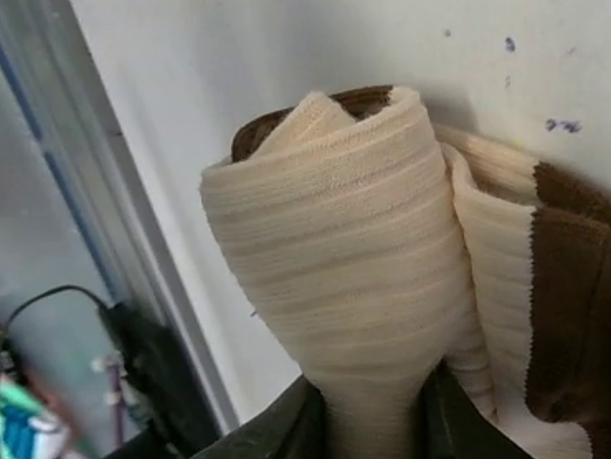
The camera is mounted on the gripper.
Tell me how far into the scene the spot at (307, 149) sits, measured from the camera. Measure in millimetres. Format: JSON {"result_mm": 110}
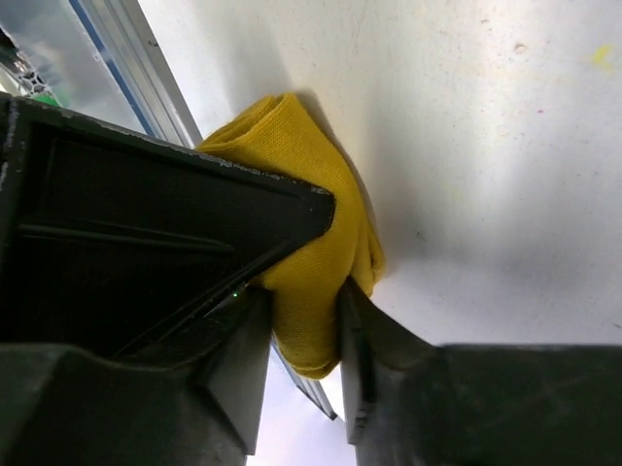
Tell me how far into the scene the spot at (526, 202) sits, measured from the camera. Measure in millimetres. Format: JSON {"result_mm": 78}
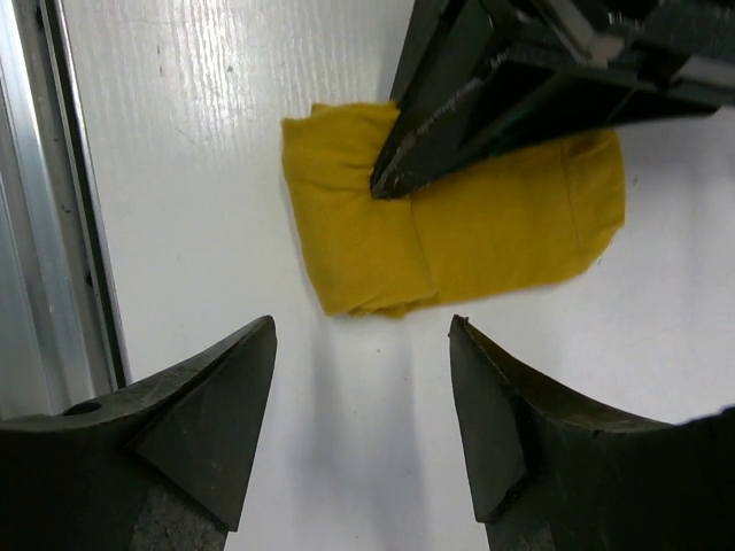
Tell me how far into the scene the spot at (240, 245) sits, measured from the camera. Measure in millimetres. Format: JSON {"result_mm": 193}
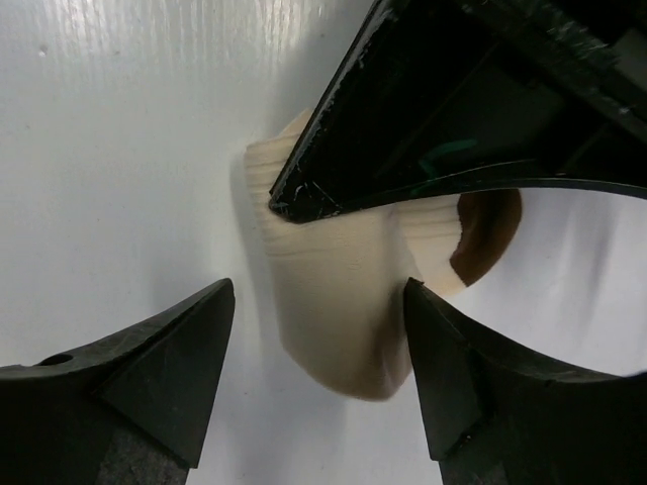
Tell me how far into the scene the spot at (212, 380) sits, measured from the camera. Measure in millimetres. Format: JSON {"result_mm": 125}
